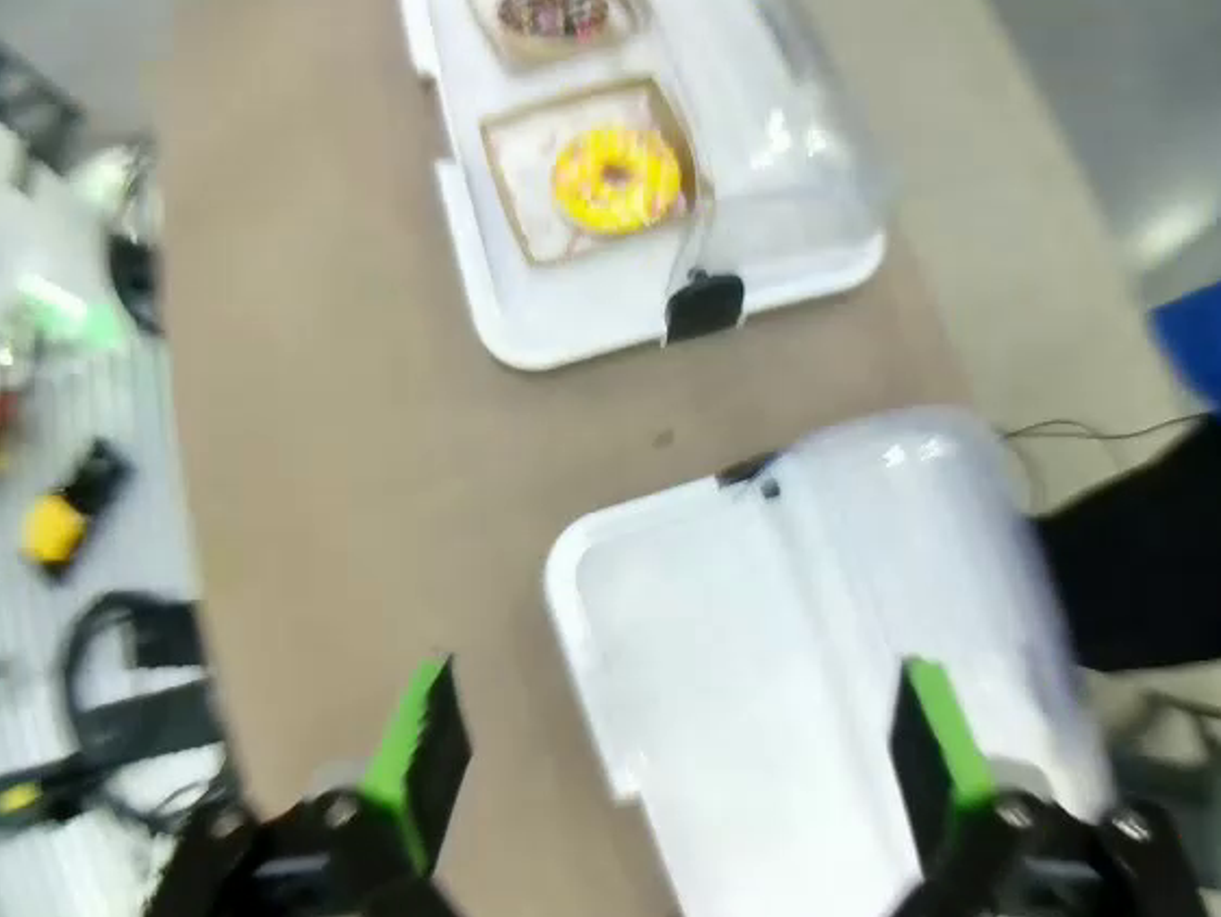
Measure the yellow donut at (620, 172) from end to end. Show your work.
True span: about 9.3 cm
Edges: (552, 180), (681, 180)
Apparent span = 681 - 552 = 129 px
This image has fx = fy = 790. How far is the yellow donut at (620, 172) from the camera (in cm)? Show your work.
Distance = focal length * true span / apparent span = 790 * 9.3 / 129 = 57.0 cm
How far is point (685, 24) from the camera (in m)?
0.607
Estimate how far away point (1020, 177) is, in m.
1.611
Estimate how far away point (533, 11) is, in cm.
55.7
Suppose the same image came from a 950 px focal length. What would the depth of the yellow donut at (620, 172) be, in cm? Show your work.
Distance = focal length * true span / apparent span = 950 * 9.3 / 129 = 68.5 cm
